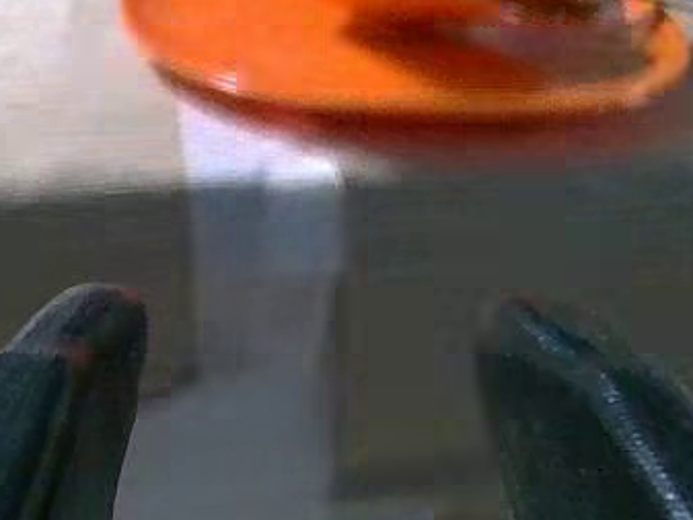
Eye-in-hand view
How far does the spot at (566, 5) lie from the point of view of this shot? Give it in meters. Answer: roughly 0.355m
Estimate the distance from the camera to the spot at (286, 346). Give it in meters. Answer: roughly 0.280m
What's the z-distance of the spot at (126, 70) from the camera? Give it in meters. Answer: roughly 0.322m
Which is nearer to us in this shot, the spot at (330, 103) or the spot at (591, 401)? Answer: the spot at (591, 401)
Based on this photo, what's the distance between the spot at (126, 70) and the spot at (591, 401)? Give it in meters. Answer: roughly 0.281m
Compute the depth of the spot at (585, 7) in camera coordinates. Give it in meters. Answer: roughly 0.357m
